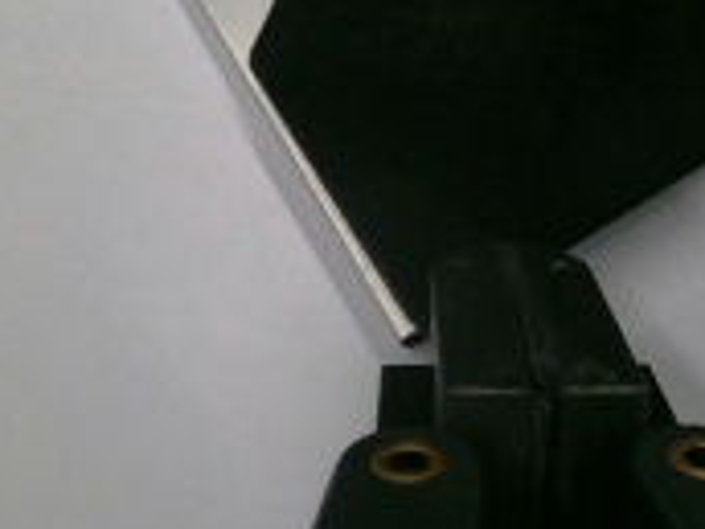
Guess how far point (149, 125) is from the lens. Tell me briefly. Approximately 137 mm.
How far does point (149, 125) sit from point (358, 326)? Tell me briefly. Around 45 mm.
I want to know how far point (592, 84) is from the camera. Tell me briefly. 123 mm from the camera.
So how far is point (518, 104) from point (592, 84)? Answer in a sentence. They're about 11 mm apart.
Measure point (293, 481) to point (403, 485), straight line. Tell me briefly. Roughly 55 mm in a straight line.
From where this photo was taken, how far away is point (358, 326)? Tell me briefly. Estimated at 123 mm.
Checking: how far is point (2, 367) from my camera right now? Tell me briefly. Close to 131 mm.
What's the range from the camera to point (518, 104)? Answer in a sentence. The camera is 124 mm from point (518, 104).
